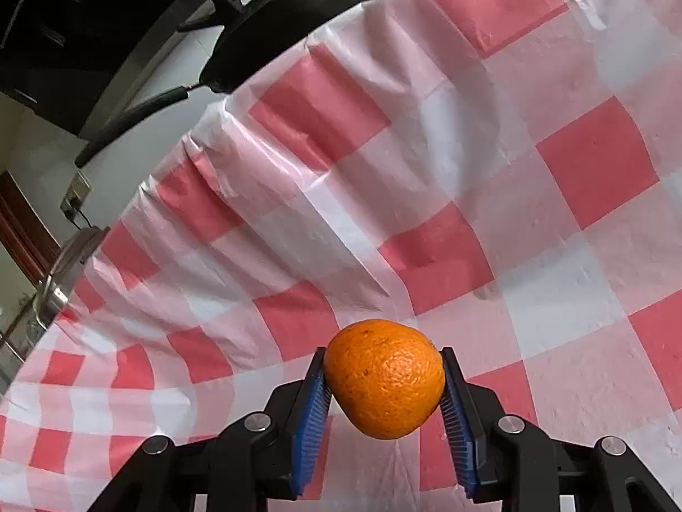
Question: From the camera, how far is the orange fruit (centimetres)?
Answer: Around 9.8 centimetres

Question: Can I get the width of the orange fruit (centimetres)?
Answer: Around 3.4 centimetres

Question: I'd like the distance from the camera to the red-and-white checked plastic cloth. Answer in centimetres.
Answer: Around 15.3 centimetres

